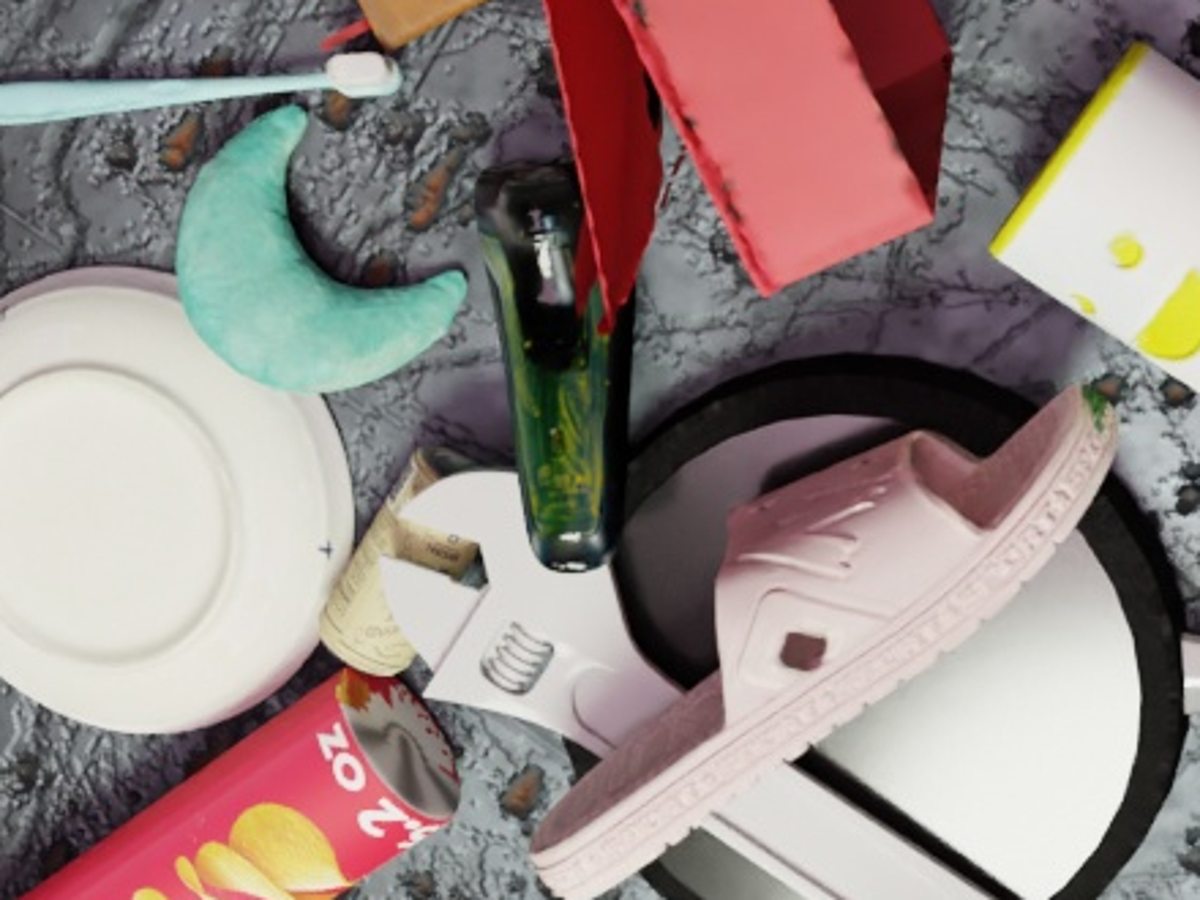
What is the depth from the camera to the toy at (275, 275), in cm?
90.5
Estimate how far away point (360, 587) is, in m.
0.890
